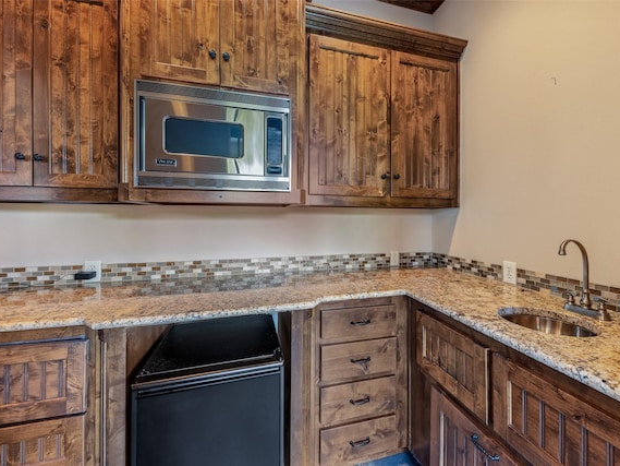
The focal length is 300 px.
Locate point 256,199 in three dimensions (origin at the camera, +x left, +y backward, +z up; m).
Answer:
(0.27, -1.56, 0.17)

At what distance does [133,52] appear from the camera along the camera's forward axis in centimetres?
139

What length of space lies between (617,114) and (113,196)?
2240mm

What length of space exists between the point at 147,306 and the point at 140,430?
1.52 feet

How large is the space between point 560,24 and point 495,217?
38.1 inches

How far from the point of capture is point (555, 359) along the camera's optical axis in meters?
0.81

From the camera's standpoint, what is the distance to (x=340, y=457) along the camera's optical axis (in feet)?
4.98

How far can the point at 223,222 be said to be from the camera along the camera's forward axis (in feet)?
6.46

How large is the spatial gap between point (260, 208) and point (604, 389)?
1.77 meters

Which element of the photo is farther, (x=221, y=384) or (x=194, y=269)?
(x=194, y=269)

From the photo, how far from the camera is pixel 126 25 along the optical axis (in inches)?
54.6

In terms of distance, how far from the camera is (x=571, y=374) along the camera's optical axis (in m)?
0.76

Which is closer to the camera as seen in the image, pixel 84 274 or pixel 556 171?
pixel 556 171

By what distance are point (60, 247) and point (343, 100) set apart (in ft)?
6.00

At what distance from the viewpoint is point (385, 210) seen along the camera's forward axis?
2.29 meters

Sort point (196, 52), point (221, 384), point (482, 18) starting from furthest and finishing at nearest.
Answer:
point (482, 18) > point (196, 52) > point (221, 384)

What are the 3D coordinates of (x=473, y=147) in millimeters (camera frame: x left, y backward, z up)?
(-1057, -1908, 548)

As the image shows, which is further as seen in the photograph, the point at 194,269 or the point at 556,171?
the point at 194,269

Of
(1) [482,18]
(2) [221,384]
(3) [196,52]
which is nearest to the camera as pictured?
(2) [221,384]

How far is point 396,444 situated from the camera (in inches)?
62.7

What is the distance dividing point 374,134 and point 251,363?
1454 mm

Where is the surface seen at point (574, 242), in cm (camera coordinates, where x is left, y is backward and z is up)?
(-110, -122, -4)

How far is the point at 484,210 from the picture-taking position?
6.05ft
